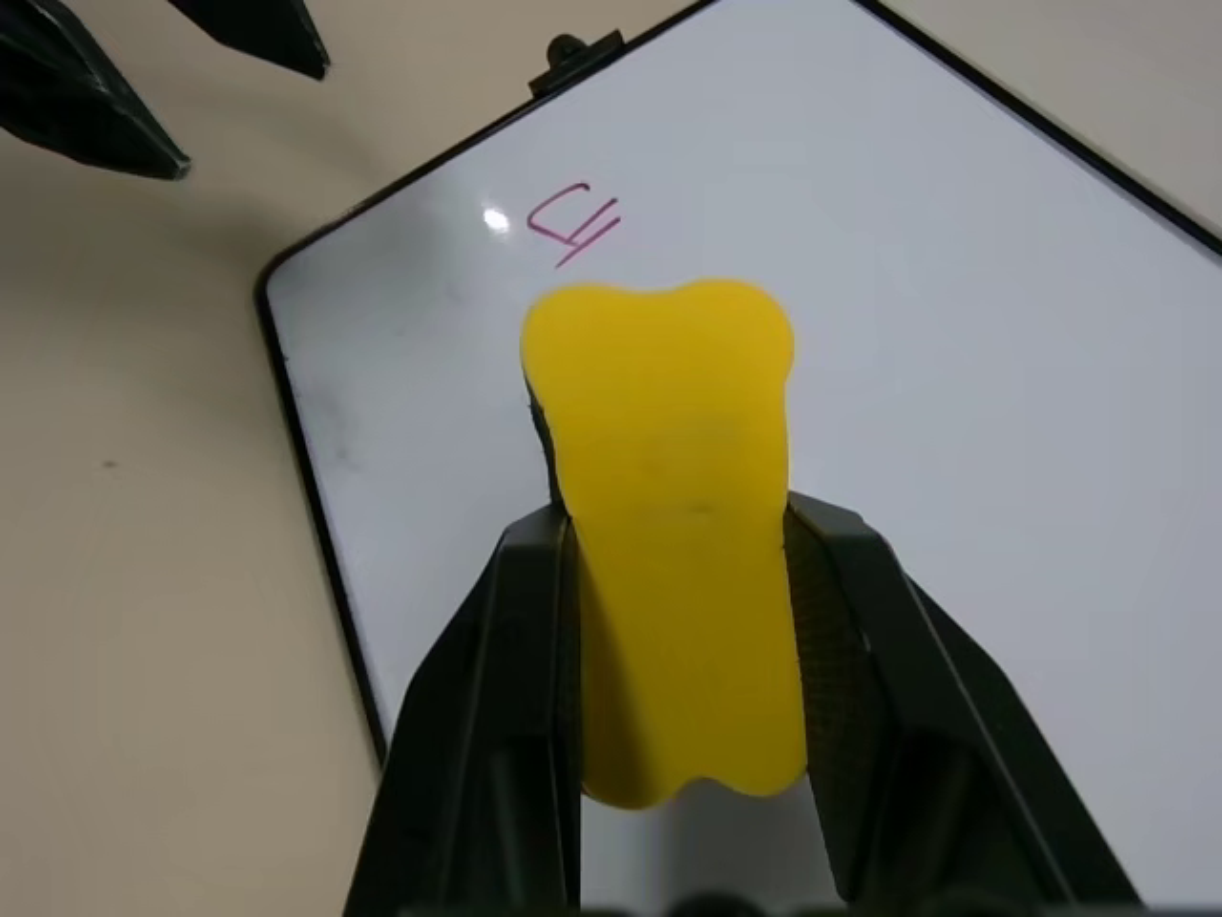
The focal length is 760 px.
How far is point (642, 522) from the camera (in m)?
0.092
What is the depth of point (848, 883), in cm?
7.3
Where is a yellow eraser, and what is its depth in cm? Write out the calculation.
Pixel: (659, 386)
Endpoints: (654, 293), (676, 789)
Size in the image = √((676 - 654)² + (789 - 293)²) = 496 px
Physical size ≈ 6.2 cm
Depth = focal length · physical size / size in the image = 760 · 6.2 / 496 = 9.5 cm
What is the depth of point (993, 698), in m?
0.065
